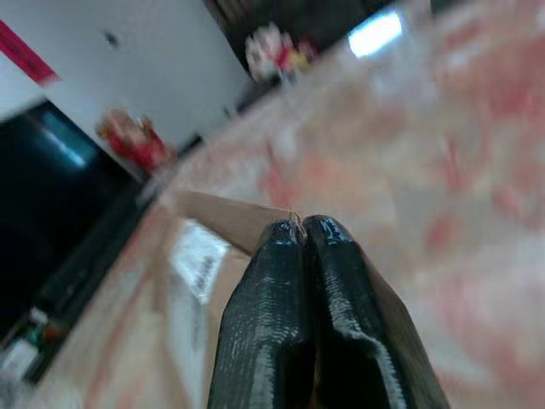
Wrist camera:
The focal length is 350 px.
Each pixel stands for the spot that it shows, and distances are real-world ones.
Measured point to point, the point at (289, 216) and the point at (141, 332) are 32 centimeters apart.
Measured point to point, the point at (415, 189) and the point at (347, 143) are 15 centimeters apart.
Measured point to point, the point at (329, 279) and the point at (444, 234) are 19 centimeters apart.
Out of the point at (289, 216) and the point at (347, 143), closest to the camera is the point at (289, 216).
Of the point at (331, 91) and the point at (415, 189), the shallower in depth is the point at (415, 189).
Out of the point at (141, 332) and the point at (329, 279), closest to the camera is the point at (329, 279).
